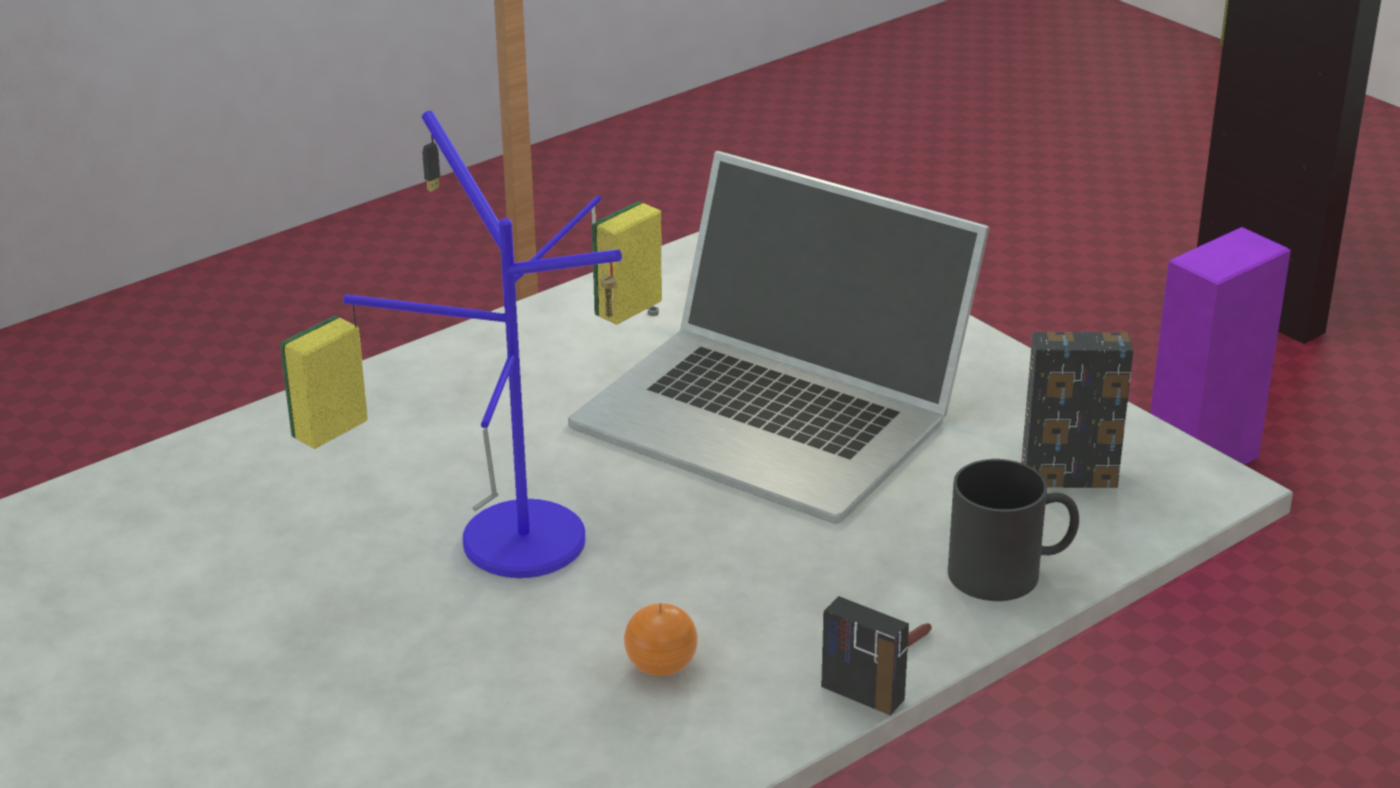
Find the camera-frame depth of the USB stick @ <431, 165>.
2.2 m
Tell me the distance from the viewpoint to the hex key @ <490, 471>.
2.1 m
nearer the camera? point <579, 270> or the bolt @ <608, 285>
the bolt @ <608, 285>
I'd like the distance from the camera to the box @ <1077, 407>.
2.3 m
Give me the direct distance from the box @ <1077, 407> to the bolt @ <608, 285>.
0.5 m
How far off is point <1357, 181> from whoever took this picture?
4.9 m
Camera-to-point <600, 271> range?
2.2 m
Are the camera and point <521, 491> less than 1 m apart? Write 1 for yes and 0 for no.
0
